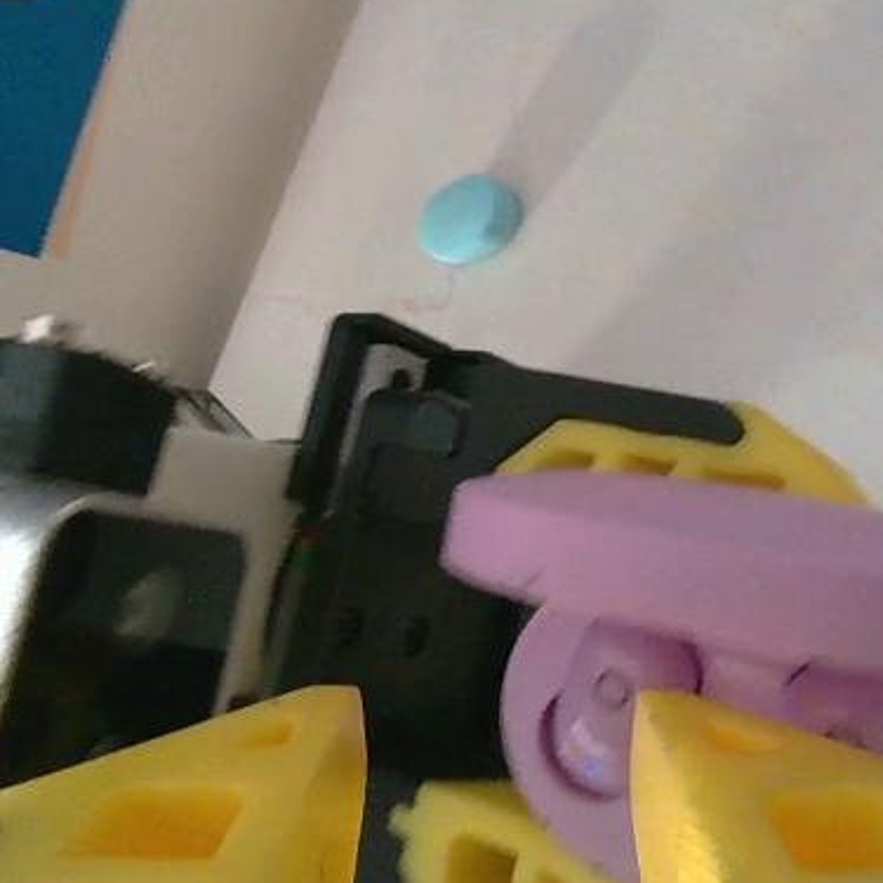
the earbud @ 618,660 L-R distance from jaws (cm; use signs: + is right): 1.4
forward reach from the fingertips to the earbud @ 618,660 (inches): 0.5
